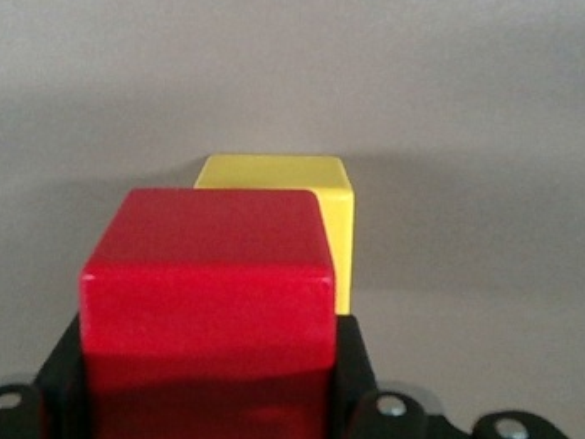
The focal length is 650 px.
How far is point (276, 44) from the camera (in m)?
0.24
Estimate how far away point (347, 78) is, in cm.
24.5
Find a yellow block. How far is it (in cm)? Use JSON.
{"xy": [321, 174], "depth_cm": 22.8}
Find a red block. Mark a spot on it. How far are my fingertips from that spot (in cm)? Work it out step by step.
Where the fingertips would meet: at (216, 373), depth ≈ 16.4 cm
Red block: at (205, 283), depth ≈ 12.7 cm
Forward = object depth - fingertip depth = 12.7 - 16.4 = -3.7 cm
Right of the fingertips ≈ 0.0 cm
Down from the fingertips ≈ -3.2 cm
Total distance = √(forward² + right² + down²) = √((-3.7)² + 0.0² + (-3.2)²) = 4.9 cm
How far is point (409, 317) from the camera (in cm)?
25.9
